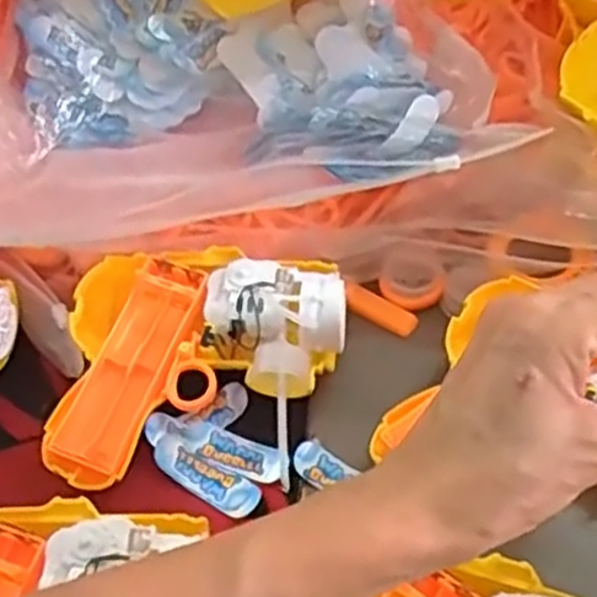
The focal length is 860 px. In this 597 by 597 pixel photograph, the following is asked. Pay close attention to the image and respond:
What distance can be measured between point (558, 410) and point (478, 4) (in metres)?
0.303

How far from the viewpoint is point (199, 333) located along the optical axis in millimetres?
416

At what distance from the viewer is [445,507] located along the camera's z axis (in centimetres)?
26.7

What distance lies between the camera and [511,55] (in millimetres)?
475

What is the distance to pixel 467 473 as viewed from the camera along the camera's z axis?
0.269 metres

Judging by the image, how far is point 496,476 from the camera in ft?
0.881

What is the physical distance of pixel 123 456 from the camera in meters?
0.387

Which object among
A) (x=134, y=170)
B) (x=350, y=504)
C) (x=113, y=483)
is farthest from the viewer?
(x=134, y=170)

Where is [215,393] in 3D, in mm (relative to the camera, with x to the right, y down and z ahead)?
(-40, 45, 409)

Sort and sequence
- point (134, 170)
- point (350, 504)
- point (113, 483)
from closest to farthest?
point (350, 504) → point (113, 483) → point (134, 170)

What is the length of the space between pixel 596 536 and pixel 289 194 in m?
0.216

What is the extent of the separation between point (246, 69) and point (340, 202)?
0.283 feet

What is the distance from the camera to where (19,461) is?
1.315 ft

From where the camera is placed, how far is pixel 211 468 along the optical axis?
15.78 inches

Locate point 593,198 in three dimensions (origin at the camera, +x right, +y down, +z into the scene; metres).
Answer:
(0.145, -0.049, 0.430)

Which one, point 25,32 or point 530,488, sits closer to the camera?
point 530,488

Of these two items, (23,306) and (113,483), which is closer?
(113,483)

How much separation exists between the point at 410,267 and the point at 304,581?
232 millimetres

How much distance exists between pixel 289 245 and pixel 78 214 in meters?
0.109

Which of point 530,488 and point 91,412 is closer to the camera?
point 530,488

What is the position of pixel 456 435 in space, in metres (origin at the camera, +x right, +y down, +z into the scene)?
(0.050, 0.043, 0.275)

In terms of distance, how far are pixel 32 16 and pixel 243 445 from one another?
257 millimetres

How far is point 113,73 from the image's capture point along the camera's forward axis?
0.440m
